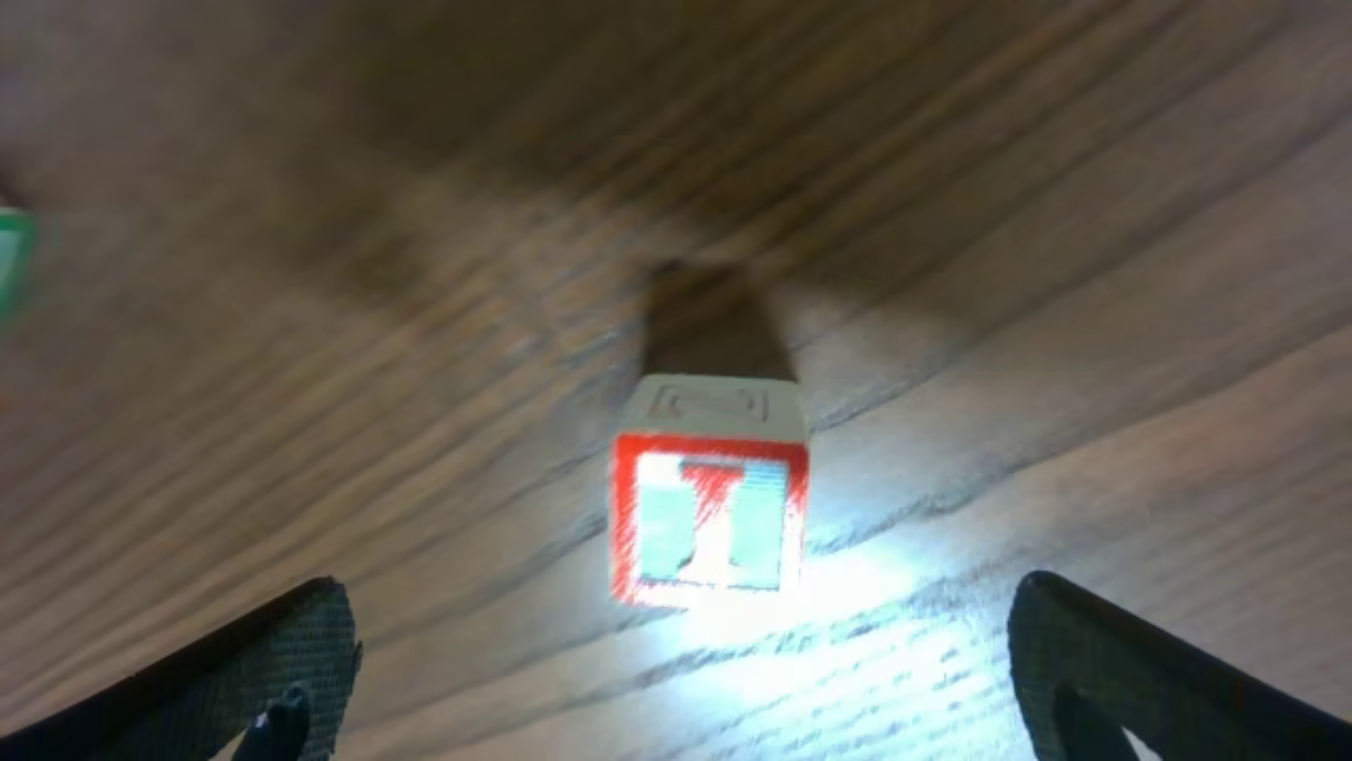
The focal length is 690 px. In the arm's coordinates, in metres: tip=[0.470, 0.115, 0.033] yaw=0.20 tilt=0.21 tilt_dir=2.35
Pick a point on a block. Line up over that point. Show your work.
Block: pixel (710, 440)
Where the gripper would land: (678, 580)
Gap right in the image ≈ 0.005 m
Gap up in the image ≈ 0.024 m
Image right, in the arm's axes = (cos(yaw), sin(yaw)) = (cos(0.20), sin(0.20)) = (0.980, 0.199)
Image up, in the arm's axes = (-sin(yaw), cos(yaw)) = (-0.199, 0.980)
Move = gap right × image right + gap up × image up = 0.005 × (0.980, 0.199) + 0.024 × (-0.199, 0.980) = (0.000, 0.025) m
New position = tip + move = (0.470, 0.115) + (0.000, 0.025) = (0.470, 0.140) m
Distance to move = √(0.000² + 0.025²) = 0.025 m
Lined up before moving (within 0.02 m)? 0.025 ≥ 0.02, so no
